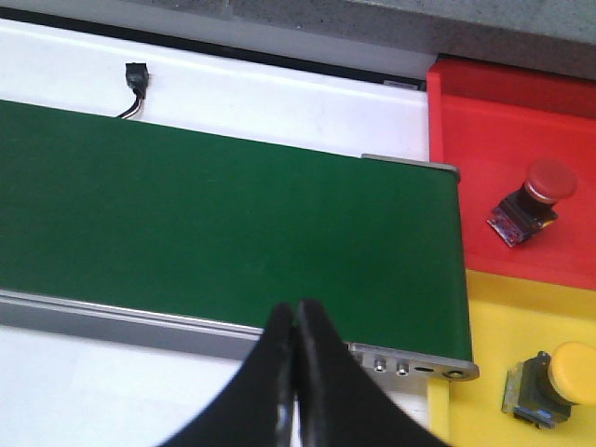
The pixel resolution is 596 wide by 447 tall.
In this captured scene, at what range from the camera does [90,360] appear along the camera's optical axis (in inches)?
12.78

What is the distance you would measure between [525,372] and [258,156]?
0.242 metres

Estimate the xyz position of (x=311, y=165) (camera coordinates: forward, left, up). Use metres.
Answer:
(0.349, -0.013, 0.036)

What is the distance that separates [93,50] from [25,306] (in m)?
0.323

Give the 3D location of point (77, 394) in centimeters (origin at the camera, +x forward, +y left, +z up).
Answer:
(31.2, 14.6, -12.3)

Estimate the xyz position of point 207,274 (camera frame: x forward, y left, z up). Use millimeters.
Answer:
(294, 56, -39)

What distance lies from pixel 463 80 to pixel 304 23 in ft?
0.585

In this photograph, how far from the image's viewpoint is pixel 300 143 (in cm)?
45.3

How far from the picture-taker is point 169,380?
0.322 metres

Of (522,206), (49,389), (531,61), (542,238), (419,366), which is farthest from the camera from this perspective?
(531,61)

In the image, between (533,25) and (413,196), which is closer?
(413,196)

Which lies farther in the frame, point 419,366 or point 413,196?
point 413,196

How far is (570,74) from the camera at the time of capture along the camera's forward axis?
461 millimetres

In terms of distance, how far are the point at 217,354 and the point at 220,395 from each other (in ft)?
0.867

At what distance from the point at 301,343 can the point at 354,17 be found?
1.376ft

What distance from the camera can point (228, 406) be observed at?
7.0cm

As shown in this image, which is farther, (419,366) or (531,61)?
(531,61)

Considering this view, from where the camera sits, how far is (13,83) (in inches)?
18.31

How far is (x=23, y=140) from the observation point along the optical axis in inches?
13.30

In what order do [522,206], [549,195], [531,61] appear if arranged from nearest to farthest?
[549,195], [522,206], [531,61]

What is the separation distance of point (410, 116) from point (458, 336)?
0.891ft

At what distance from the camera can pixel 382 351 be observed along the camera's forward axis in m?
0.276

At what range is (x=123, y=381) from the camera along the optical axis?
0.319 m
